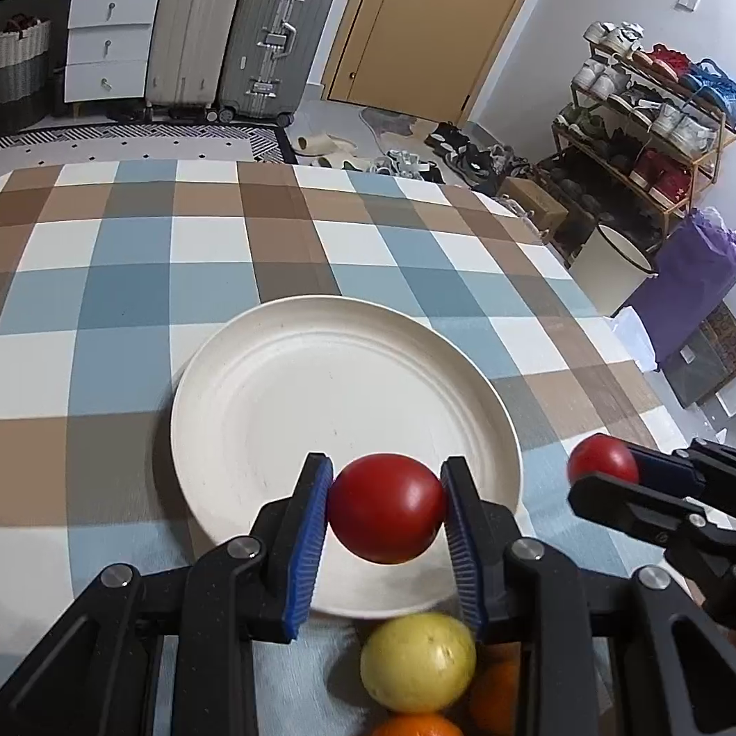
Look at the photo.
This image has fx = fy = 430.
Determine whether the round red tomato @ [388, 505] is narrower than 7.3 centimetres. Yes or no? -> Yes
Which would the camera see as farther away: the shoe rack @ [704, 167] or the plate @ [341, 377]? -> shoe rack
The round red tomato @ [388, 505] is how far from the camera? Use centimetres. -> 10.5
